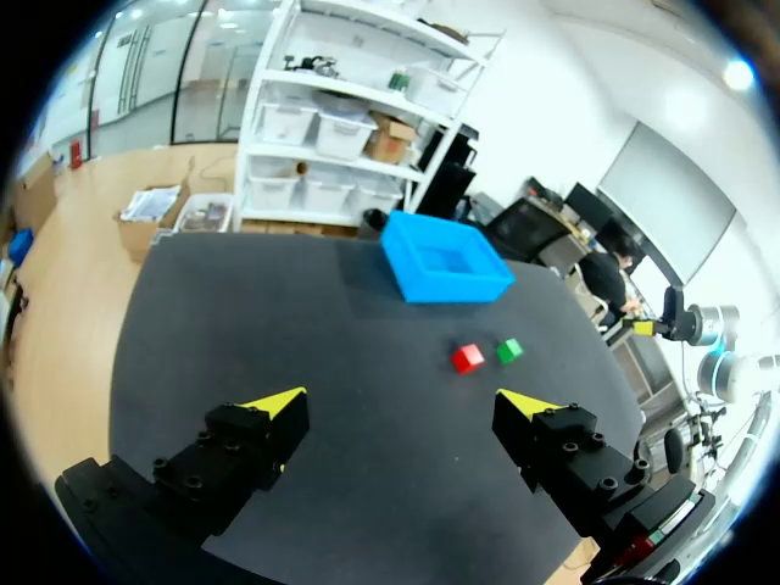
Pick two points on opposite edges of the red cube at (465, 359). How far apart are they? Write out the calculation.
True size ≈ 4.2 cm
Endpoints: (454, 366), (479, 351)
Size in pixels = √((479 - 454)² + (366 - 351)²) = 29 px
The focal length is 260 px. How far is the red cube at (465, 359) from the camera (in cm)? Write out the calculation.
Depth = focal length · true size / size in pixels = 260 · 4.2 / 29 = 37.7 cm
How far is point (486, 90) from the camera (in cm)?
150.4
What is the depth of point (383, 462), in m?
0.231
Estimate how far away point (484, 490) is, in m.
0.242
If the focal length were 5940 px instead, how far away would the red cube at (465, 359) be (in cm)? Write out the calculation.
Depth = focal length · true size / size in pixels = 5940 · 4.2 / 29 = 860.3 cm
